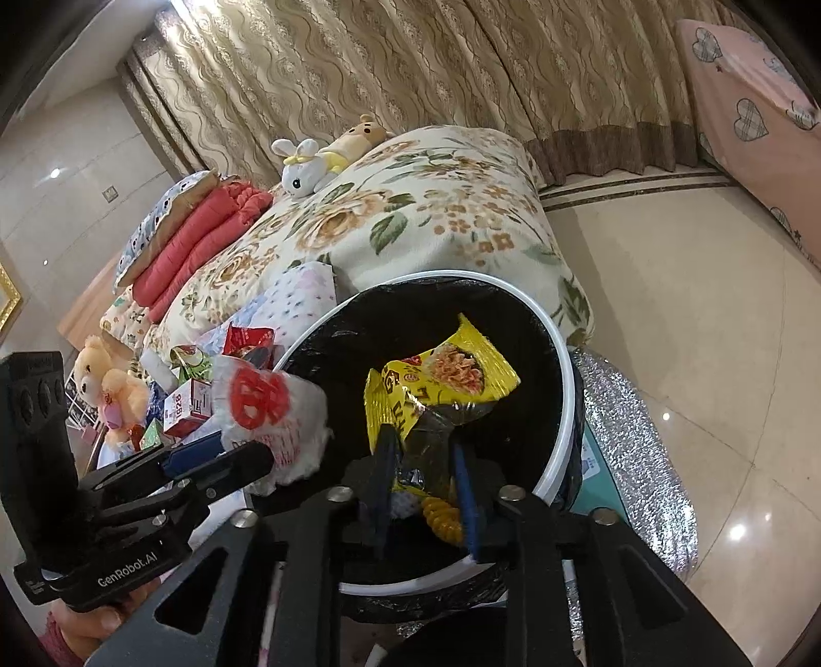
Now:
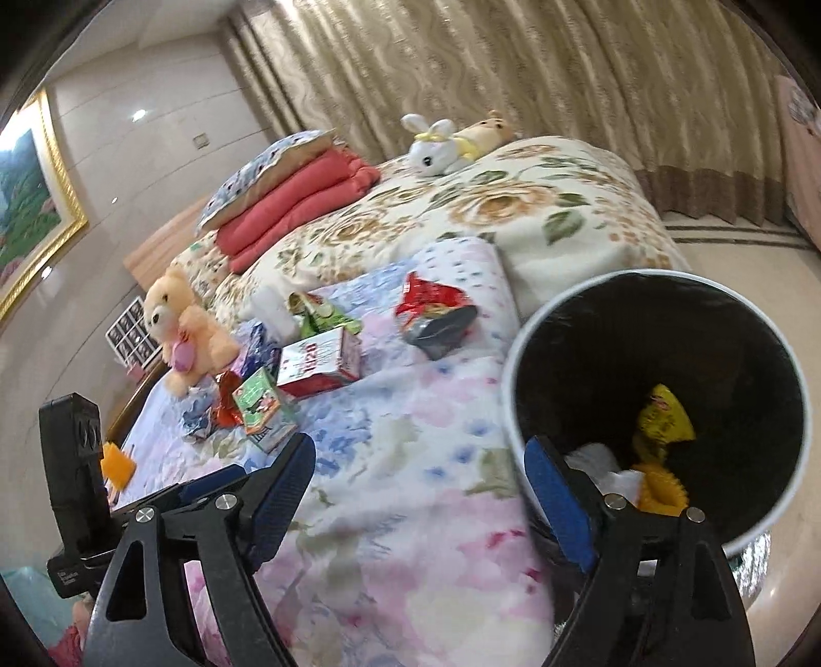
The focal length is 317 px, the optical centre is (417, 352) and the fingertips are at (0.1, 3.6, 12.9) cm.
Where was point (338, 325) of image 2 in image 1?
[199, 373]
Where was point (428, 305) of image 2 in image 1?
[243, 349]
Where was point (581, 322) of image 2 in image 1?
[338, 344]
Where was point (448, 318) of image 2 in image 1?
[251, 360]
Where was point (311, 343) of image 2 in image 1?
[177, 394]
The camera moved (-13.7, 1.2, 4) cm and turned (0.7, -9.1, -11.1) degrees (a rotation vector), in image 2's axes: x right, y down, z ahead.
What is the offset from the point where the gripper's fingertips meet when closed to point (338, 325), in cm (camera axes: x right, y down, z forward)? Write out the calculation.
In image 1: (199, 373)
Lens distortion: too large to triangulate
Depth ≈ 35.0 cm
Right of the camera ≈ -8.9 cm
Down from the camera ≈ -3.1 cm
From the fingertips = (right, down, depth) − fingertips = (-8.9, -3.1, 35.0) − (0.1, 3.6, 12.9) = (-9.0, -6.7, 22.1) cm
If I closed now, would that point be between the fingertips? no
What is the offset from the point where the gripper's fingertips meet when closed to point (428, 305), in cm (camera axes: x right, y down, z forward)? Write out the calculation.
In image 1: (243, 349)
Lens distortion: too large to triangulate
Depth ≈ 26.4 cm
Right of the camera = (x − centre x) × depth ÷ focal length = (428 − 417) × 26.4 ÷ 317 = 0.9 cm
Down from the camera = (y − centre y) × depth ÷ focal length = (305 − 352) × 26.4 ÷ 317 = -3.9 cm
From the fingertips = (right, down, depth) − fingertips = (0.9, -3.9, 26.4) − (0.1, 3.6, 12.9) = (0.8, -7.5, 13.5) cm
If I closed now, would that point be between the fingertips? no
